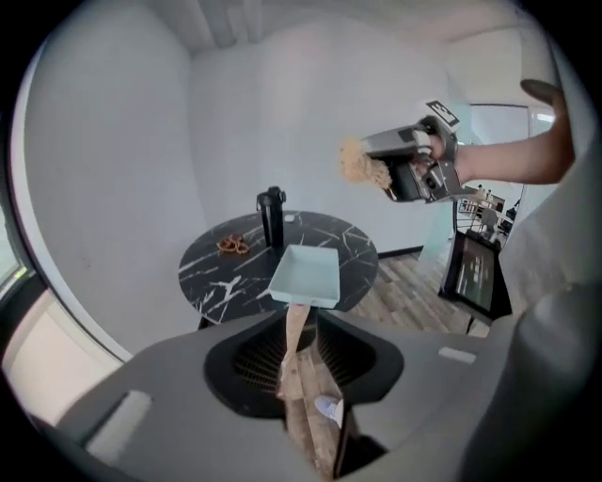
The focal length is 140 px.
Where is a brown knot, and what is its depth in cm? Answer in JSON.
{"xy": [232, 245], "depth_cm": 53.6}
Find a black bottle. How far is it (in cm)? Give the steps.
Pixel: (271, 216)
Edge pixels: (261, 216), (283, 217)
Span in pixels = √((283 - 261)² + (217 - 216)²) = 22 px
True span ≈ 8.0 cm
Depth = focal length × true span / span in pixels = 140 × 8.0 / 22 = 50.9 cm
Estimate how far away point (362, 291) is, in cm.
33.8
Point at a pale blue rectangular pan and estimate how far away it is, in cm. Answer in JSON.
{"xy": [306, 276], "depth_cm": 39.1}
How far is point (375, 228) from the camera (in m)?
1.327
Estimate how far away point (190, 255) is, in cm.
48.0
